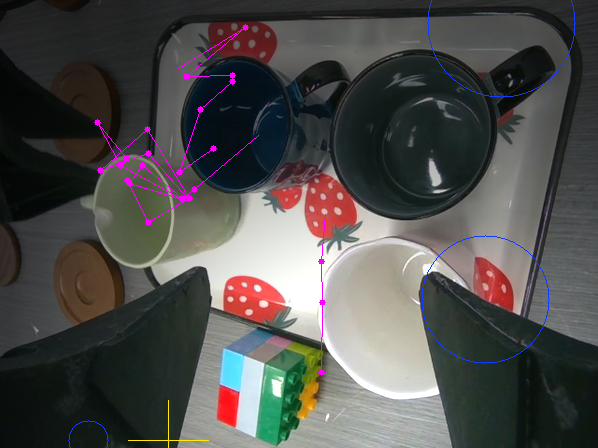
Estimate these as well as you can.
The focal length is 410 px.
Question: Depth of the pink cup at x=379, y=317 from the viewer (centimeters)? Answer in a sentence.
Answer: Measured from the camera, the pink cup at x=379, y=317 is 24.2 centimeters away.

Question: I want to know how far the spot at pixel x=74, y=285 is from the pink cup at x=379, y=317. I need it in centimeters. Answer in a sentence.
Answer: The pink cup at x=379, y=317 lies at a distance from the spot at pixel x=74, y=285 of about 40.3 centimeters.

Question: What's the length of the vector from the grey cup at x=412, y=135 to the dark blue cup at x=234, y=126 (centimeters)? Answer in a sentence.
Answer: The distance of the grey cup at x=412, y=135 from the dark blue cup at x=234, y=126 is about 13.8 centimeters.

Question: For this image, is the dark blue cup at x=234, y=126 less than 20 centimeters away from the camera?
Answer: No

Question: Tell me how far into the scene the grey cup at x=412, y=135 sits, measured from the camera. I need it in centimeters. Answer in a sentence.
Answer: The distance from the camera to the grey cup at x=412, y=135 is 28.9 centimeters.

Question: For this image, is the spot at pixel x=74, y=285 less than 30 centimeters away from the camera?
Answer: No

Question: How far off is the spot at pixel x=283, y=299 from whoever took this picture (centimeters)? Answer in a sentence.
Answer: The z-distance from the camera to the spot at pixel x=283, y=299 is 36.3 centimeters.

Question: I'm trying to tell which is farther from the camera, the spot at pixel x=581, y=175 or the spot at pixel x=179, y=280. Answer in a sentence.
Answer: Comparing the spot at pixel x=179, y=280 and the spot at pixel x=581, y=175, the more distant object is the spot at pixel x=581, y=175.

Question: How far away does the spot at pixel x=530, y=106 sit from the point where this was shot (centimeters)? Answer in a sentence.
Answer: The spot at pixel x=530, y=106 appears at a camera distance of 25.9 centimeters.

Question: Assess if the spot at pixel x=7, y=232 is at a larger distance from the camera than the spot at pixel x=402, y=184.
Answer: Yes

